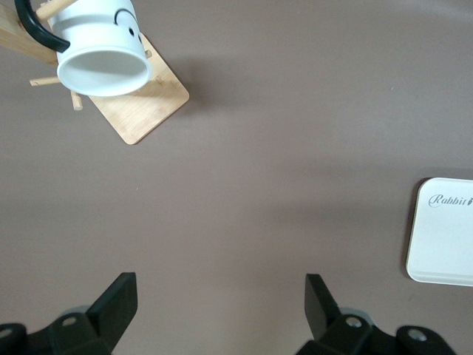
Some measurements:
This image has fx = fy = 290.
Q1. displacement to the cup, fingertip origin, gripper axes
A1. left 0.121 m, then up 0.180 m, then forward 0.115 m

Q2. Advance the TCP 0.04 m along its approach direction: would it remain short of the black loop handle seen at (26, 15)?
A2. yep

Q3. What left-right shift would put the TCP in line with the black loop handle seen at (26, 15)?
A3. left 0.170 m

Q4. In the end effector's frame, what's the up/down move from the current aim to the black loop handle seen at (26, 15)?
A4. up 0.195 m

